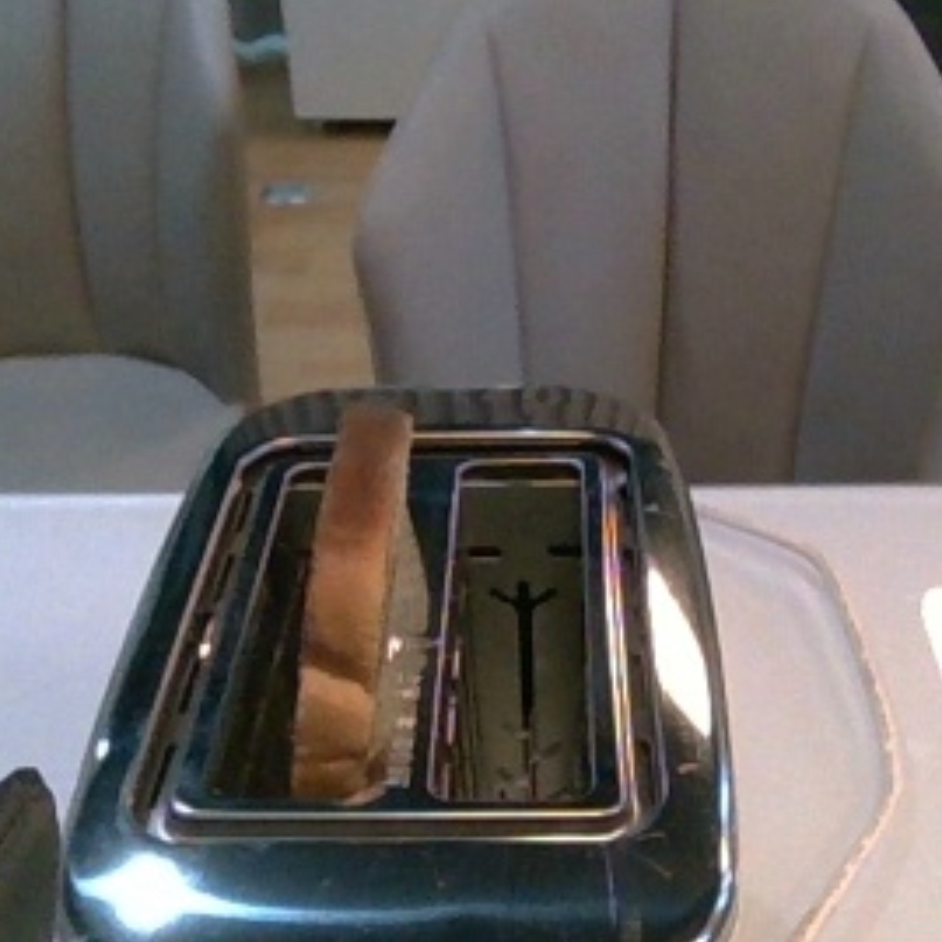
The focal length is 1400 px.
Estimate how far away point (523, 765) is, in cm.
47.2
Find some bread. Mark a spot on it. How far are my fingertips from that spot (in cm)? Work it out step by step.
Where the fingertips would meet: pixel (623, 830), depth ≈ 10.0 cm
Bread: pixel (341, 744), depth ≈ 32.5 cm
Ahead = object depth - fingertip depth = 32.5 - 10.0 = 22.5 cm
Right of the fingertips ≈ -4.8 cm
Down from the fingertips ≈ 3.0 cm
Straight-line distance = sqrt(ahead^2 + right^2 + down^2) = sqrt(22.5^2 + (-4.8)^2 + 3.0^2) = 23.2 cm
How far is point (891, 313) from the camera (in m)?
1.08
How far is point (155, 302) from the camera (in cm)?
146.2
